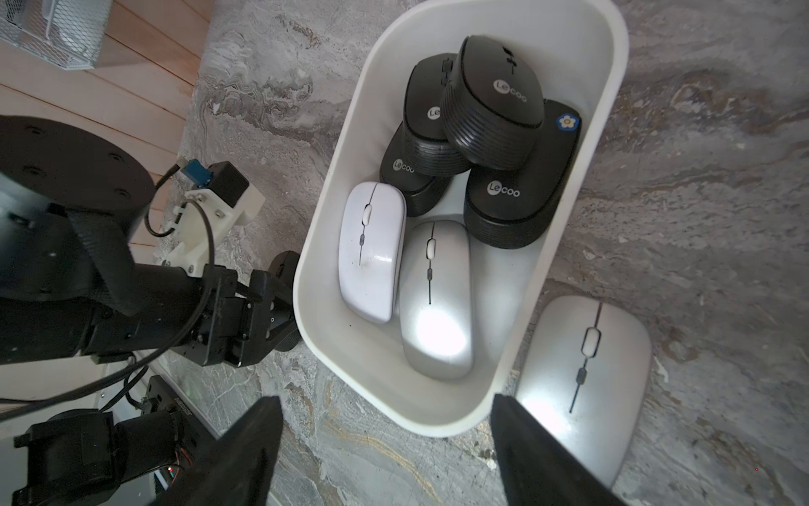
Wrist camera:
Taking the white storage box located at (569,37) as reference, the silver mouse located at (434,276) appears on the left side in the photo.
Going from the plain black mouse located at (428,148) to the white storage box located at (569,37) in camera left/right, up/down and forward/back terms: 76 mm to the right, 49 mm up and 29 mm back.
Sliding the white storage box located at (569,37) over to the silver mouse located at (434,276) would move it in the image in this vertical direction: down.
